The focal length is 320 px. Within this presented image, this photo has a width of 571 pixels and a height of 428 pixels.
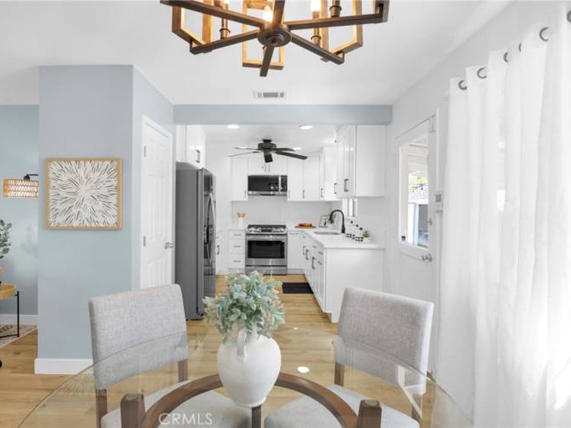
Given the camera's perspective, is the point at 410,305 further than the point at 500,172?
No

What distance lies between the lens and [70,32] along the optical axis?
2.01m

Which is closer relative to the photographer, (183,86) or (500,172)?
(500,172)

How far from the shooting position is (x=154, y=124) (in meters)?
2.90

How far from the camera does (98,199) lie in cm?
247

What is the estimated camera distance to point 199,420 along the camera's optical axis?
1013 mm

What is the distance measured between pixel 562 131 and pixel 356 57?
1491 mm

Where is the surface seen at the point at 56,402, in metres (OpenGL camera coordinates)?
(-0.80, -0.66, -1.07)

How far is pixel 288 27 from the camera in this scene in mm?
1057

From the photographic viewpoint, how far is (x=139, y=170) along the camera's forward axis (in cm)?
265

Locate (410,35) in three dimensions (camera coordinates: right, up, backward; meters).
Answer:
(0.80, 1.16, -2.13)

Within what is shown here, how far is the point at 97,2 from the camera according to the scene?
5.64 ft

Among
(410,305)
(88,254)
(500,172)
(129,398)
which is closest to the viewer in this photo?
(129,398)

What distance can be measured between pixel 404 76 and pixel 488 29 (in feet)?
2.70

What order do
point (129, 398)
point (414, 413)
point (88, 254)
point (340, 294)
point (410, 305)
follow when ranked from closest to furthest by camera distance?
point (129, 398), point (414, 413), point (410, 305), point (88, 254), point (340, 294)

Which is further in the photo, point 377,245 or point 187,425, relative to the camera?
point 377,245

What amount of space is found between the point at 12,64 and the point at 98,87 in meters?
0.71

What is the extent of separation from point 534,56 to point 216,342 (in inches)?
78.9

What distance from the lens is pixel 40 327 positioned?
245 cm

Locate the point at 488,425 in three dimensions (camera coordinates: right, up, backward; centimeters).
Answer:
(105, -110, -174)

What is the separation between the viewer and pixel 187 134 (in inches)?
155

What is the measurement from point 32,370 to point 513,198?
11.6 ft

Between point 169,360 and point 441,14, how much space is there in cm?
236
